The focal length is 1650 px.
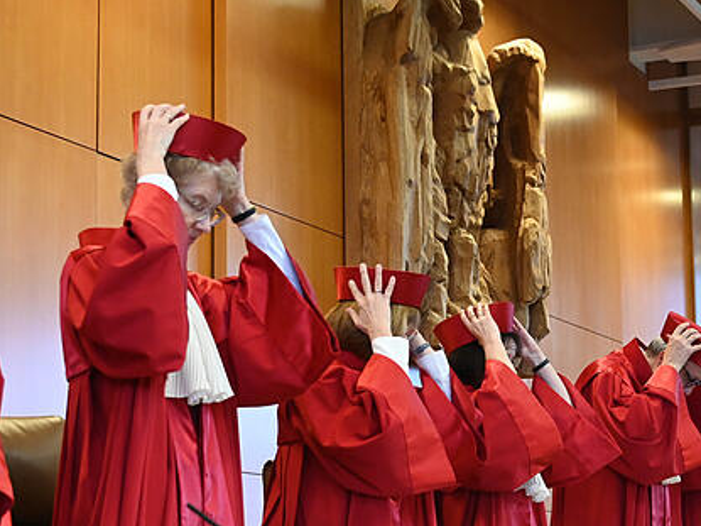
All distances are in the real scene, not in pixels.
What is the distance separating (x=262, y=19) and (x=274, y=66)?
0.60 feet

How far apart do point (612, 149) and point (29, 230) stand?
231 inches

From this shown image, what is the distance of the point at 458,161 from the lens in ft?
23.5

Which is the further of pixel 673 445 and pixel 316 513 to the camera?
pixel 673 445

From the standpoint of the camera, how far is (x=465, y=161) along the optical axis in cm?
721

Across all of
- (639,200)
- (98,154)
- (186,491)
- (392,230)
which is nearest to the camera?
(186,491)

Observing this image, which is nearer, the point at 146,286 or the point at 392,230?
the point at 146,286

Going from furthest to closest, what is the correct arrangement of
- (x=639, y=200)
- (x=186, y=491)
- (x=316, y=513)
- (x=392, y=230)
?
(x=639, y=200), (x=392, y=230), (x=316, y=513), (x=186, y=491)

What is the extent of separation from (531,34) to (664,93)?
2902 millimetres

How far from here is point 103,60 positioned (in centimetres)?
530

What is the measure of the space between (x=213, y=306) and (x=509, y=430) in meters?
1.36

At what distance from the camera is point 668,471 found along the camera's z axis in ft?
19.4

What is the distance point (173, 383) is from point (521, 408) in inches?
63.9

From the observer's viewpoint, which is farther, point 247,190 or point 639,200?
point 639,200

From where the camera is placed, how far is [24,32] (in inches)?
194

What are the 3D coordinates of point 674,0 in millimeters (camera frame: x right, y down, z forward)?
(2147, -1734, 10946)

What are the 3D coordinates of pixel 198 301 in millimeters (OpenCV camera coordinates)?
(-339, 87, 3675)

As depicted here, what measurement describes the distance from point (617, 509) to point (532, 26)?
148 inches

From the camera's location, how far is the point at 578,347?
30.1 ft

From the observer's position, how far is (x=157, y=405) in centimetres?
336

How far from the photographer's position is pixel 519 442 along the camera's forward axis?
477 centimetres

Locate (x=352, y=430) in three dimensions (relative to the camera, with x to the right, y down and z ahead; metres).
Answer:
(0.00, 0.41, 4.06)

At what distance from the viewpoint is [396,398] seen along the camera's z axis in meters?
4.09
